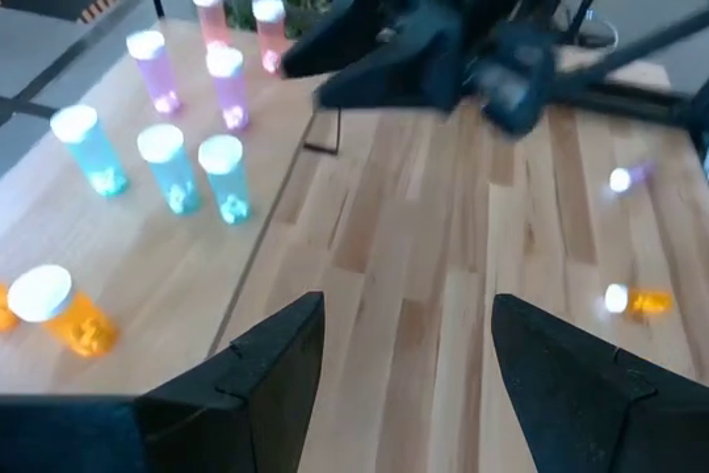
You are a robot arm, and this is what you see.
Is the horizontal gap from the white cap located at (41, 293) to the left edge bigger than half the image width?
no
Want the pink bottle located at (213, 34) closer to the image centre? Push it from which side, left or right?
left
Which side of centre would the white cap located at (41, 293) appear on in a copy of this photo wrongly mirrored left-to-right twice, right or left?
left
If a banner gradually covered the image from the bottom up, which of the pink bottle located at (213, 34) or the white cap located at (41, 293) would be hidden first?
the white cap
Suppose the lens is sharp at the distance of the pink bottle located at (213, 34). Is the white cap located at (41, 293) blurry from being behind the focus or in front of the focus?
in front of the focus
